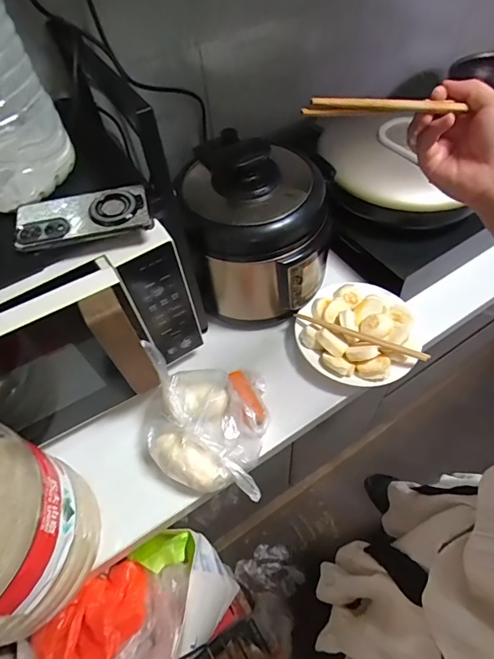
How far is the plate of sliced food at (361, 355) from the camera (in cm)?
73.3
